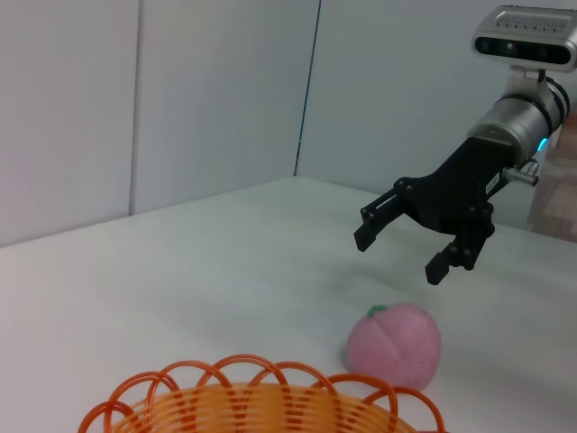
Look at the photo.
Guess how far the point at [507, 265] is from the lens. I need it in meters. Leave out the unit.
0.620
Guess how far the point at [407, 372] is from the lens. I need it in meters. Leave out the unit.
0.340
Guess how far the point at [285, 211] is from the lens. I need it in meters. Leave out the unit.
0.727
Guess how far the point at [160, 39] is from the lens. I need it in meters. Leave out the unit.
0.595
Guess how far the point at [544, 355] is from the lens. I need it in meters. Leave out the unit.
0.420
